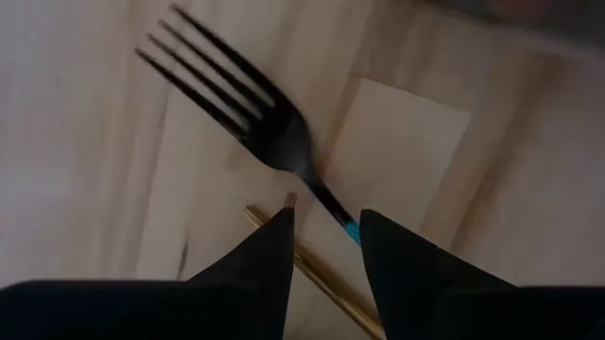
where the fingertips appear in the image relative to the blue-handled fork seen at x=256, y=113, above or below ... Below
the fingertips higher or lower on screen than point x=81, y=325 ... Higher
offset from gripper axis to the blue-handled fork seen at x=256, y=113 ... Left: 0.029 meters, up: 0.036 meters
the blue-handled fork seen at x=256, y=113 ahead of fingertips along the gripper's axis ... 0.024 meters
